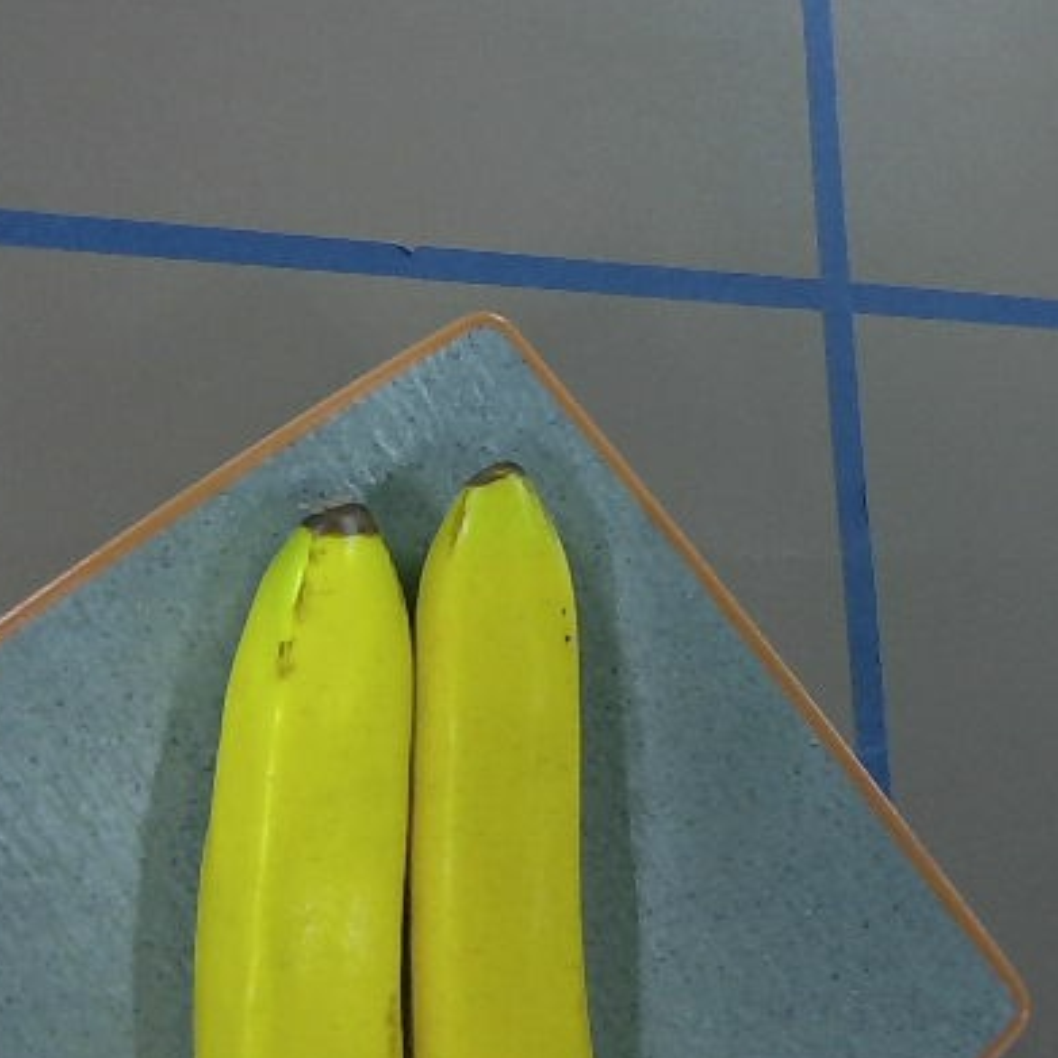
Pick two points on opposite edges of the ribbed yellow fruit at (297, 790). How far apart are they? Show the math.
Physical size: about 3.8 cm
Edge pixels: (216, 788), (408, 793)
Apparent size = sqrt((408 - 216)^2 + (793 - 788)^2) = 192 px
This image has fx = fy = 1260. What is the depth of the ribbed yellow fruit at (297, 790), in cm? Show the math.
Distance from the camera = focal length * physical size / apparent size = 1260 * 3.8 / 192 = 24.9 cm
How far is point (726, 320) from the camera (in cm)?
38.4
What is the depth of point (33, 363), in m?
0.327
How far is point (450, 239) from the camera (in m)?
0.366
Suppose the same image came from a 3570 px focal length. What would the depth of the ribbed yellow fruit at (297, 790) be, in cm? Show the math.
Distance from the camera = focal length * physical size / apparent size = 3570 * 3.8 / 192 = 70.7 cm
